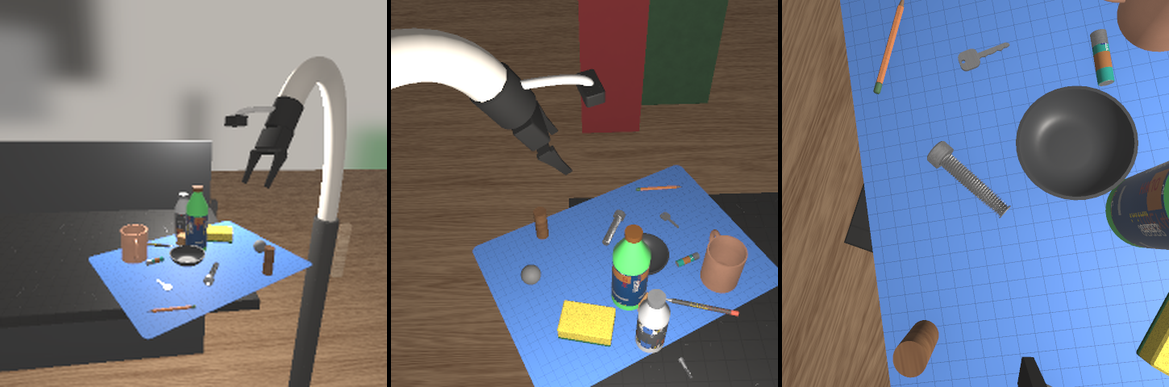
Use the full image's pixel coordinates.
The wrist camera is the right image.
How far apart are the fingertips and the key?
13.0 inches
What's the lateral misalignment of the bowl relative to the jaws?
6.0 inches right
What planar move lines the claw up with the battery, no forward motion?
6.8 inches right / 3.2 inches up
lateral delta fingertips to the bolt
1.9 inches right
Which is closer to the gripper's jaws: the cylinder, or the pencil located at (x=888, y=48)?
the cylinder
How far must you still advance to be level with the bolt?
9.6 inches
